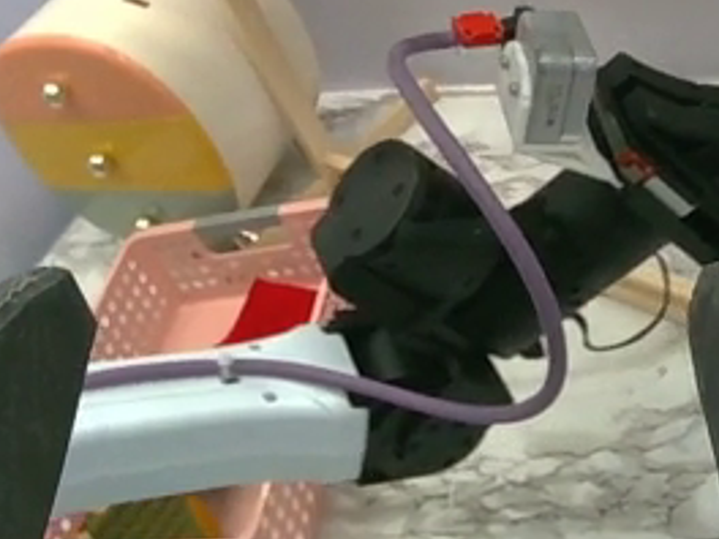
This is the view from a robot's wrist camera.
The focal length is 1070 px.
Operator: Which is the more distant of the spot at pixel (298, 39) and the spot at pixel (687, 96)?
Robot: the spot at pixel (298, 39)
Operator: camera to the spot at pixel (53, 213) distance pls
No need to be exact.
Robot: ~1166 mm
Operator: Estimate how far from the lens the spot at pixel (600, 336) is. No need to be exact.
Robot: ~748 mm
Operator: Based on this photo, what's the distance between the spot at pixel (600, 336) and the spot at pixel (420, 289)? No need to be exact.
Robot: ~312 mm
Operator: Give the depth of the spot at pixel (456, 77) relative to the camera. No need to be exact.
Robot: ~1012 mm
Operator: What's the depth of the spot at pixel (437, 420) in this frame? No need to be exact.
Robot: ~500 mm
